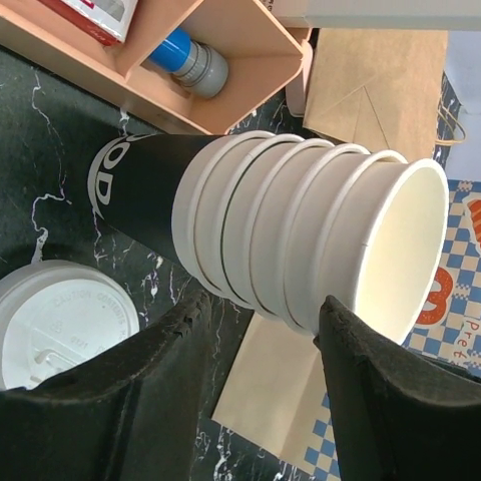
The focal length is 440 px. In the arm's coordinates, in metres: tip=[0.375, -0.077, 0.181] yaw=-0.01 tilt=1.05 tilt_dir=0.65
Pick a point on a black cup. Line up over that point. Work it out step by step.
Black cup: at (138, 185)
Where the gripper would land: (27, 220)
Error right in the image: about 0.028 m
Error up in the image: about 0.022 m
Image right, in the arm's axes = (cos(yaw), sin(yaw)) = (cos(-0.01), sin(-0.01)) = (1.000, -0.010)
Image up, in the arm's axes = (-sin(yaw), cos(yaw)) = (0.010, 1.000)
Move = error right * image right + error up * image up = 0.028 * (1.000, -0.010) + 0.022 * (0.010, 1.000) = (0.028, 0.022) m
Goal = tip + move = (0.375, -0.077) + (0.028, 0.022) = (0.403, -0.055) m
Distance to move = sqrt(0.028^2 + 0.022^2) = 0.036 m
Already lined up (within 0.02 m)? 0.036 >= 0.02, so no
